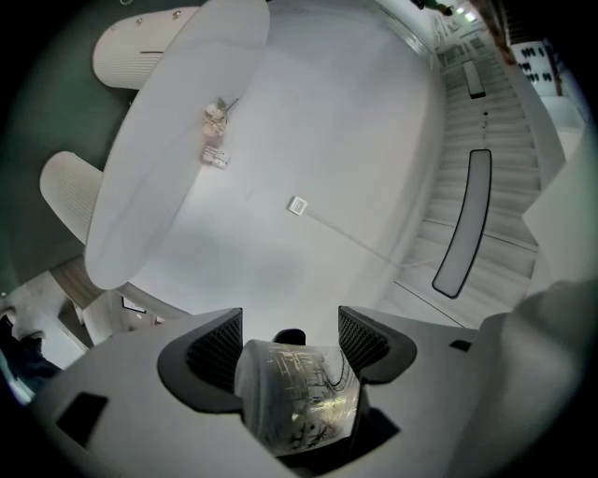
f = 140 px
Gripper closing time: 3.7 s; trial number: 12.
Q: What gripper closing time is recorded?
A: The recorded gripper closing time is 3.7 s.
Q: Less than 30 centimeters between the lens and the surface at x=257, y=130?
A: nope
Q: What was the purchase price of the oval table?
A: The price of the oval table cannot be determined from the photo.
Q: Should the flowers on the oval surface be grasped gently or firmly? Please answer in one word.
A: Gently
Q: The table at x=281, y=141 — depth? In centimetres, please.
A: 63.7 centimeters
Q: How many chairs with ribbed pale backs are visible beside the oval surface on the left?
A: There are two such chairs visible.
